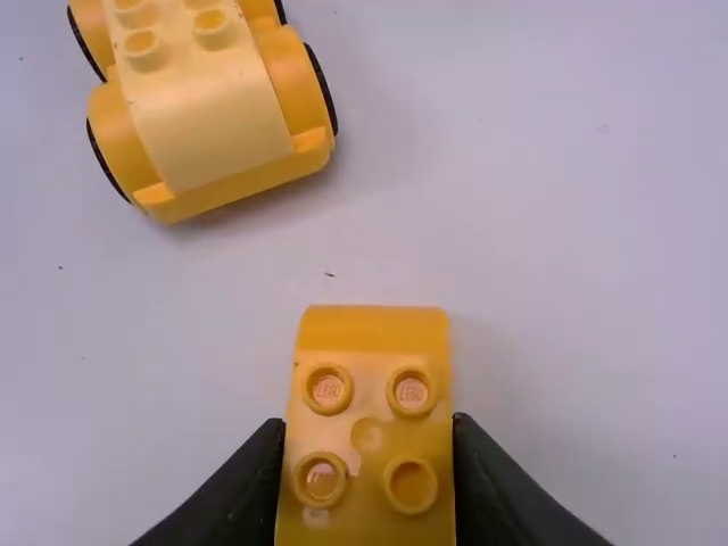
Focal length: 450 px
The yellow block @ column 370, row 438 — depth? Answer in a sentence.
It's 8.0 cm away.
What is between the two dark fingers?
a yellow toy block
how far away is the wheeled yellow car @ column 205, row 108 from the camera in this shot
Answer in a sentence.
The depth is 10.1 cm.
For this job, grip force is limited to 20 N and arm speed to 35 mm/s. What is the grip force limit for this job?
The grip force limit is 20 N.
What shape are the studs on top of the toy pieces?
The studs are round.
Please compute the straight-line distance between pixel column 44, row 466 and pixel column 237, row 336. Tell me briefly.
Around 5.3 cm, point to point.
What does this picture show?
A yellow toy block sits between two dark gripper fingers, with a yellow toy car nearby on a pale surface.
